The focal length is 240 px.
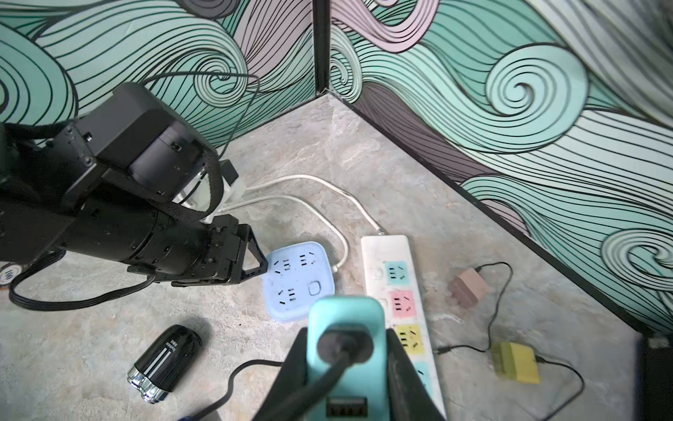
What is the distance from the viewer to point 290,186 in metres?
0.464

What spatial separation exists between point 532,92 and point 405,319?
0.368 meters

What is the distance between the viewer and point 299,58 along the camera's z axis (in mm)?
578

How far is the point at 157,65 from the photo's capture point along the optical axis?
396 millimetres

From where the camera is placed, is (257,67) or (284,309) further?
(257,67)

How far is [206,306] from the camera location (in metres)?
0.338

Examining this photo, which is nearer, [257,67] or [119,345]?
[119,345]

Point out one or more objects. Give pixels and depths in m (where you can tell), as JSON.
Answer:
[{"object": "black cable", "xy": [232, 379]}, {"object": "teal charger plug", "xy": [346, 314]}, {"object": "white power strip", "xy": [387, 252], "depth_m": 0.376}]

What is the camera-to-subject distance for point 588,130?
334 millimetres

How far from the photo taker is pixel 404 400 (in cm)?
6.2

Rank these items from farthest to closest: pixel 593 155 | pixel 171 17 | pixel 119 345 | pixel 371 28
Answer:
pixel 371 28, pixel 171 17, pixel 593 155, pixel 119 345

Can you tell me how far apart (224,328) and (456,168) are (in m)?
0.500

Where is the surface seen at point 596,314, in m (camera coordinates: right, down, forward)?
(0.426, 0.166, 0.394)

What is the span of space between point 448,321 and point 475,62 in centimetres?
39.1

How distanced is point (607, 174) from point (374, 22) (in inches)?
18.13

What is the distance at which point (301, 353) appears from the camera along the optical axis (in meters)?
0.080

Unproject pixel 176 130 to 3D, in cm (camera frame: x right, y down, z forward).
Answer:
(-12.3, -5.4, 17.5)

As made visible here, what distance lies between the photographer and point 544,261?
436 millimetres
